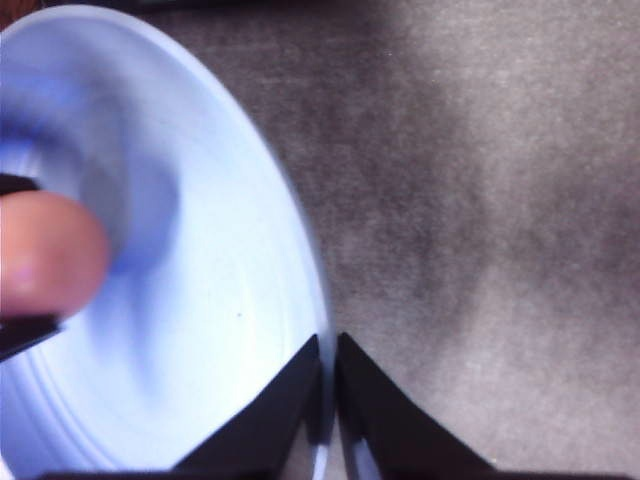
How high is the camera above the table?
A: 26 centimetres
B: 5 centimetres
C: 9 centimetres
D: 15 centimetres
D
